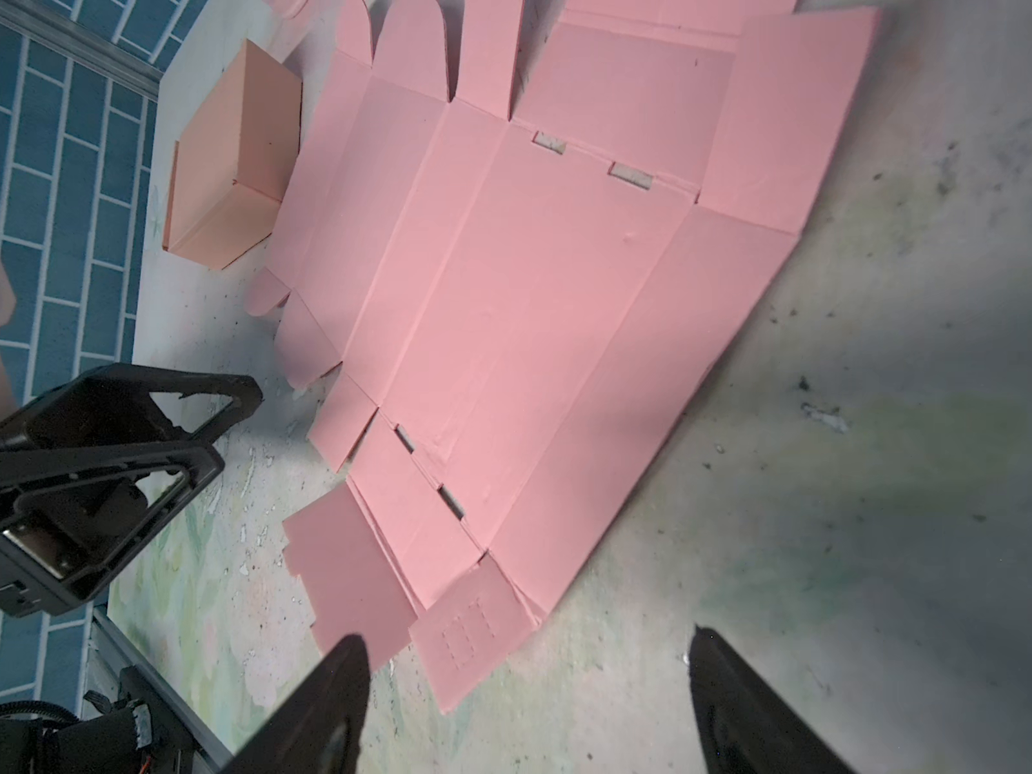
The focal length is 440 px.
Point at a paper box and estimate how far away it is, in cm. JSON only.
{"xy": [238, 143], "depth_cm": 29.7}
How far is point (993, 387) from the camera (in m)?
0.100
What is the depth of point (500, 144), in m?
0.203
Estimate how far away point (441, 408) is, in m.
0.211
